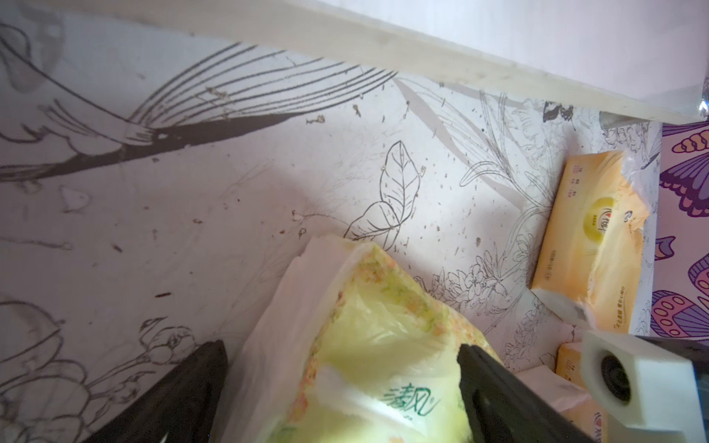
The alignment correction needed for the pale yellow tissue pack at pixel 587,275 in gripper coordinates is 0.178 m to the right and 0.029 m down.
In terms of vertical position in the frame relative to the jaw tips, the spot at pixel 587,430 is further down.
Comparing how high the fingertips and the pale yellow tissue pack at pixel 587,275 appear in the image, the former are lower.
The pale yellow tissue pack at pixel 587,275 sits 0.198 m from the gripper's fingertips.
